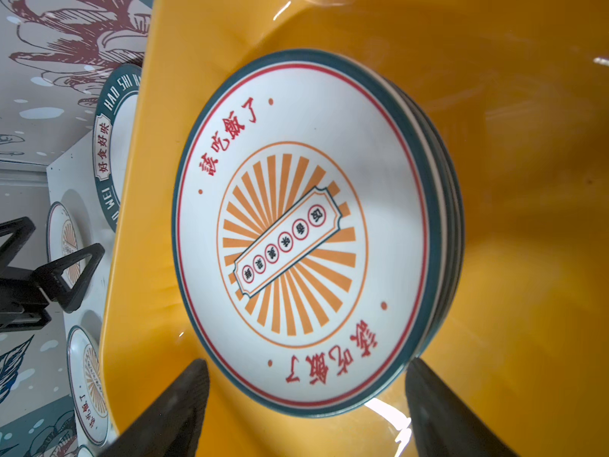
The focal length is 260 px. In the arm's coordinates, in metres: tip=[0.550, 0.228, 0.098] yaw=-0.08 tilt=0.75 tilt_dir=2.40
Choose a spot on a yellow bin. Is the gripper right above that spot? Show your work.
Yellow bin: pixel (557, 258)
Where the gripper would land: (348, 334)
Gap right in the image ≈ 0.078 m
Gap up in the image ≈ 0.036 m
Image right, in the arm's axes = (cos(yaw), sin(yaw)) = (cos(-0.08), sin(-0.08)) = (0.997, -0.080)
Image up, in the arm's axes = (-sin(yaw), cos(yaw)) = (0.080, 0.997)
Move = gap right * image right + gap up * image up = 0.078 * (0.997, -0.080) + 0.036 * (0.080, 0.997) = (0.081, 0.030) m
New position = tip + move = (0.550, 0.228) + (0.081, 0.030) = (0.631, 0.258) m
Distance to move = sqrt(0.081^2 + 0.030^2) = 0.086 m
Lined up (within 0.02 m)? 0.086 >= 0.02, so no
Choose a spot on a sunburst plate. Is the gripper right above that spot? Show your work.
Sunburst plate: pixel (300, 237)
Where the gripper would land: (348, 334)
Gap right in the image ≈ -0.031 m
Gap up in the image ≈ 0.043 m
Image right, in the arm's axes = (cos(yaw), sin(yaw)) = (cos(-0.08), sin(-0.08)) = (0.997, -0.080)
Image up, in the arm's axes = (-sin(yaw), cos(yaw)) = (0.080, 0.997)
Move = gap right * image right + gap up * image up = -0.031 * (0.997, -0.080) + 0.043 * (0.080, 0.997) = (-0.027, 0.045) m
New position = tip + move = (0.550, 0.228) + (-0.027, 0.045) = (0.523, 0.273) m
Distance to move = sqrt((-0.027)^2 + 0.045^2) = 0.052 m
Lined up (within 0.02 m)? 0.052 >= 0.02, so no
